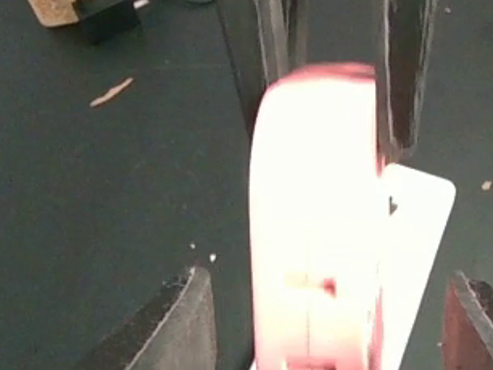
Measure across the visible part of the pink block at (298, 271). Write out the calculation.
True size ≈ 1.8 cm
Endpoints: (252, 271), (377, 271)
Apparent size = 377 - 252 = 125 px
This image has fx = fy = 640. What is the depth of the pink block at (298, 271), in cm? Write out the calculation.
Distance from the camera = focal length × true size / apparent size = 640 × 1.8 / 125 = 9.2 cm
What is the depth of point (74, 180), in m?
0.481
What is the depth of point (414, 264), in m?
0.422
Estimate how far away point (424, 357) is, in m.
0.392
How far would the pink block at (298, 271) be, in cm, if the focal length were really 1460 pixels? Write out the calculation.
Distance from the camera = focal length × true size / apparent size = 1460 × 1.8 / 125 = 21.0 cm
